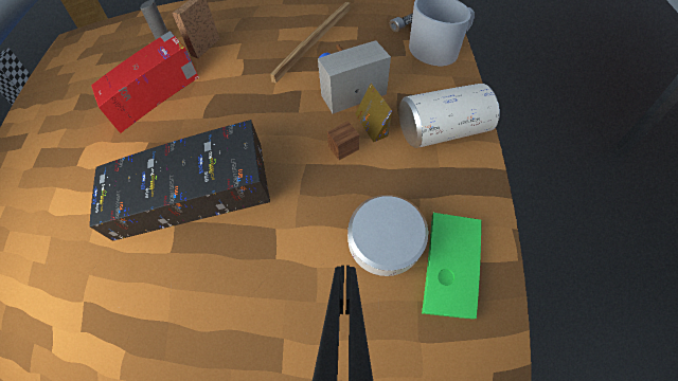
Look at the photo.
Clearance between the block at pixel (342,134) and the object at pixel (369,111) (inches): 1
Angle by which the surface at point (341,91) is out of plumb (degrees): 0
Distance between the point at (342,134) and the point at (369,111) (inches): 2
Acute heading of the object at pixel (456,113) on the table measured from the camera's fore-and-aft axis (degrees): 78
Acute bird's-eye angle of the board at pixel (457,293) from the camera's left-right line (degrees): 79
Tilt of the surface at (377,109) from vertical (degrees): 23
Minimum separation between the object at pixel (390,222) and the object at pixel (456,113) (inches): 3
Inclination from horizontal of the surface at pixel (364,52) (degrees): 0
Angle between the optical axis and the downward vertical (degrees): 27
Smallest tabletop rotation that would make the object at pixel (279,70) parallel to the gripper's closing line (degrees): 61
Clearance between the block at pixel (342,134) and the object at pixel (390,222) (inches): 3
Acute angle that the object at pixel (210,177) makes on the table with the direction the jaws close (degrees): 16
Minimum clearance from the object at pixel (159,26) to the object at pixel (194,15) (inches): 4
